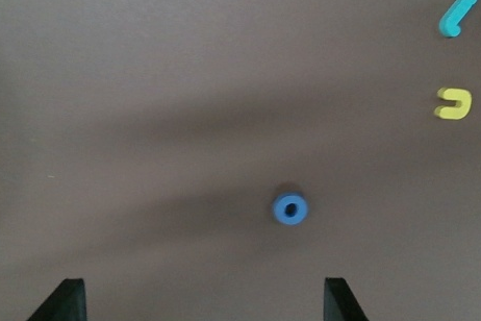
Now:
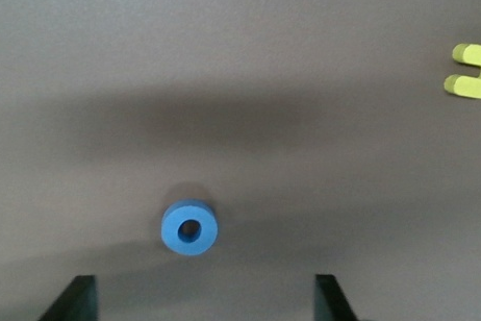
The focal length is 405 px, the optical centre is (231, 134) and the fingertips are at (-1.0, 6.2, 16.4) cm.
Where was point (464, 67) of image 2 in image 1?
[445, 101]
